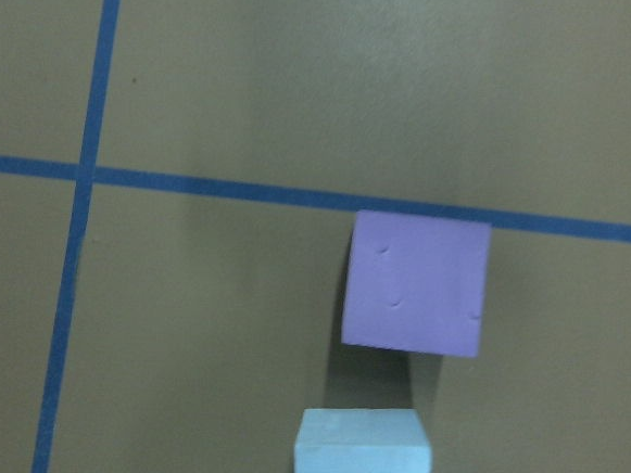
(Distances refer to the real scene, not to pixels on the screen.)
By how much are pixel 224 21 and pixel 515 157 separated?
17.7 centimetres

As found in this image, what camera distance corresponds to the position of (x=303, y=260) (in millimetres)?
273

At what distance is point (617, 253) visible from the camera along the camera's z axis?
26.8 centimetres

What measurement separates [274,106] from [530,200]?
5.85 inches

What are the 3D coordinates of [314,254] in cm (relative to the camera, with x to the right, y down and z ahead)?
(-0.1, 1.0, 27.3)

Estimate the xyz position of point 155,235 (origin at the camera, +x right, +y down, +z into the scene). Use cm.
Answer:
(-8.7, 0.0, 27.6)

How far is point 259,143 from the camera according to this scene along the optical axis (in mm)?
275

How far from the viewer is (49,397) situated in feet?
0.908

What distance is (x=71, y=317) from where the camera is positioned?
0.908 feet

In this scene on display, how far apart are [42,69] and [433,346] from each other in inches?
10.01

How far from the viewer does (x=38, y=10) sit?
279 mm

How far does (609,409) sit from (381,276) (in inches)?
6.27

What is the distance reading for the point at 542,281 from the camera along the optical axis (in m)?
0.269

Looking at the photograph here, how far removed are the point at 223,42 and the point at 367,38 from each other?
0.080 meters

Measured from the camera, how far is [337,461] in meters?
0.203

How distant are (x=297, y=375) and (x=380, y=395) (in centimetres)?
4.6

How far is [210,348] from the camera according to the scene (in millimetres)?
274

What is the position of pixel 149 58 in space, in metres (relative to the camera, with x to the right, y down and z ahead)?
(-0.092, -0.099, 0.277)
